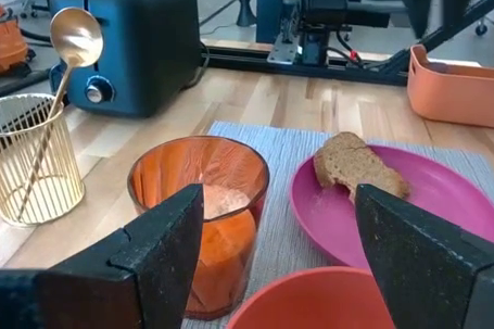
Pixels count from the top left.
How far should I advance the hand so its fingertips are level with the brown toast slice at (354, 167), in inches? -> 9.7 in
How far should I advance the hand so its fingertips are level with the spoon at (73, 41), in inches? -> 8.9 in
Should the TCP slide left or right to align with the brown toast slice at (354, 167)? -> right
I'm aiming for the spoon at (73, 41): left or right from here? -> left
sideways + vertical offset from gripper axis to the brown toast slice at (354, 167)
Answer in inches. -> 4.0 in right / 4.1 in down
